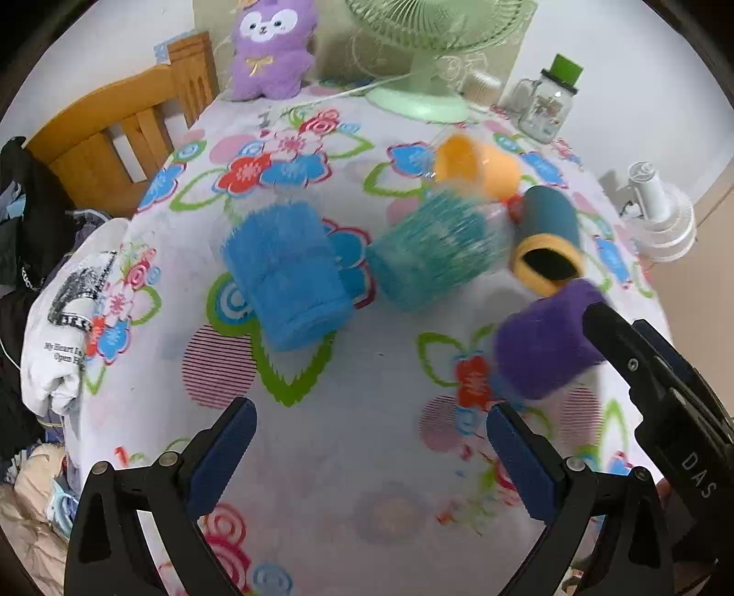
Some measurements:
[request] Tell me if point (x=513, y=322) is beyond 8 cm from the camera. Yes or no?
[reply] Yes.
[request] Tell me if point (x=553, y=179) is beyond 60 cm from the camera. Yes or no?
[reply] No.
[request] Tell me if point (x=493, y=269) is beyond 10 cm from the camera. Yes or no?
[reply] Yes.
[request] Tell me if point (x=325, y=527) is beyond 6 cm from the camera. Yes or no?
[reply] Yes.
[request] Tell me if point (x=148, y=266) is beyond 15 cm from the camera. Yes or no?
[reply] Yes.
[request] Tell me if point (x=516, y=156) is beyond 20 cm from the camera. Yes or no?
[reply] Yes.
